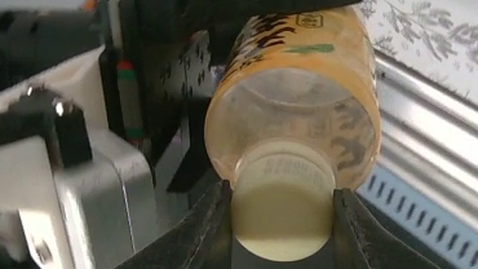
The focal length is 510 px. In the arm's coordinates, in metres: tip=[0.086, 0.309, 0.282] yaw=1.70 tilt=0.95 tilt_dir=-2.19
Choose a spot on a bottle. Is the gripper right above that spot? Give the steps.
Bottle: at (292, 122)
Where the gripper would land: (284, 195)
Gap right in the picture ≈ -0.021 m
Gap up in the picture ≈ 0.014 m
Picture right, in the arm's axes = (cos(yaw), sin(yaw)) = (cos(1.70), sin(1.70)) = (-0.129, 0.992)
Picture up, in the arm's axes = (-sin(yaw), cos(yaw)) = (-0.992, -0.129)
Move = gap right × picture right + gap up × picture up = -0.021 × (-0.129, 0.992) + 0.014 × (-0.992, -0.129) = (-0.011, -0.023) m
New position = tip + move = (0.086, 0.309) + (-0.011, -0.023) = (0.075, 0.286) m
Distance to move = √((-0.011)² + (-0.023)²) = 0.025 m
Lined up (within 0.02 m)? 0.025 ≥ 0.02, so no
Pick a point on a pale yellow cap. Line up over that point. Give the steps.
Pale yellow cap: at (283, 190)
Where the gripper would land: (284, 195)
Gap right in the picture ≈ 0.006 m
Gap up in the picture ≈ 0.005 m
Picture right, in the arm's axes = (cos(yaw), sin(yaw)) = (cos(1.70), sin(1.70)) = (-0.129, 0.992)
Picture up, in the arm's axes = (-sin(yaw), cos(yaw)) = (-0.992, -0.129)
Move = gap right × picture right + gap up × picture up = 0.006 × (-0.129, 0.992) + 0.005 × (-0.992, -0.129) = (-0.006, 0.005) m
New position = tip + move = (0.086, 0.309) + (-0.006, 0.005) = (0.080, 0.314) m
Distance to move = √((-0.006)² + 0.005²) = 0.008 m
Lined up to begin with (within 0.02 m)? 0.008 < 0.02, so yes
